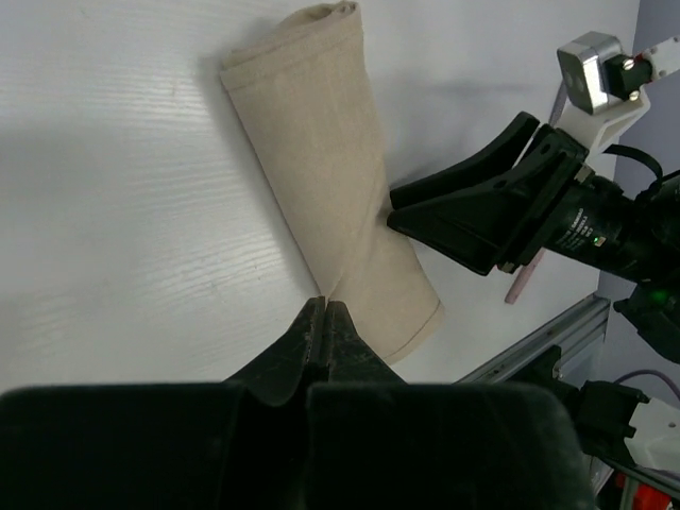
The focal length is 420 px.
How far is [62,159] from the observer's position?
195 mm

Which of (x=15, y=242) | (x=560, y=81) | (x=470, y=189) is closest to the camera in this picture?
(x=15, y=242)

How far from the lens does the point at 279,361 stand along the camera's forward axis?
88 mm

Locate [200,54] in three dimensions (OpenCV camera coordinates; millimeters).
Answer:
(-78, -112, 225)

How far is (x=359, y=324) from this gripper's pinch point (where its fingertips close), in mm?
171

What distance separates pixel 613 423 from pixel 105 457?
576mm

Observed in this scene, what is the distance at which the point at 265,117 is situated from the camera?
0.238 meters

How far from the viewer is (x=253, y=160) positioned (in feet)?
0.847

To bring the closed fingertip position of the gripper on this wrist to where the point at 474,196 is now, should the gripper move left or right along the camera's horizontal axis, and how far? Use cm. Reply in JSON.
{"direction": "right", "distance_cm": 9.3}

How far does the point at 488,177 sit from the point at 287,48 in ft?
0.567

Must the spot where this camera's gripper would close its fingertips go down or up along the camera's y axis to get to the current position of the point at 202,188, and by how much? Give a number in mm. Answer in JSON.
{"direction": "up", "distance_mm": 58}

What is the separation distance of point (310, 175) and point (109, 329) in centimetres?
14.5

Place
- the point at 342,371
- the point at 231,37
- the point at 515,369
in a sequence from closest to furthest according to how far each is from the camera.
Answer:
the point at 342,371, the point at 231,37, the point at 515,369

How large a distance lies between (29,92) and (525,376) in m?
0.600

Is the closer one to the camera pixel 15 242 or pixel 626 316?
pixel 15 242

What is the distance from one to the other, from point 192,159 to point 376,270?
0.150 m

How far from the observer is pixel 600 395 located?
50.2 cm

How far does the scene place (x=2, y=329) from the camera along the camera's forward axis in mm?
194

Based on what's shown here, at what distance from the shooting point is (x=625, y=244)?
28.2cm

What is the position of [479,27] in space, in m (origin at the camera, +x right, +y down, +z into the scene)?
(0.123, -0.210, 0.370)

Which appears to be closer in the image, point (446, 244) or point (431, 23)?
point (446, 244)

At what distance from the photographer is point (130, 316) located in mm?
230

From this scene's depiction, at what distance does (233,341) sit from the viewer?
0.906 ft

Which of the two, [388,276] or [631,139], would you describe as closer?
[388,276]

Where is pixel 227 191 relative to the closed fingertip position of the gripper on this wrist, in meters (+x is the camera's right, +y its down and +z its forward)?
(-0.064, -0.058, 0.102)

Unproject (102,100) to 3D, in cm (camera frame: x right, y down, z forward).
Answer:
(-11.7, -7.8, 20.0)

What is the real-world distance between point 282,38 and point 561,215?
0.656 feet
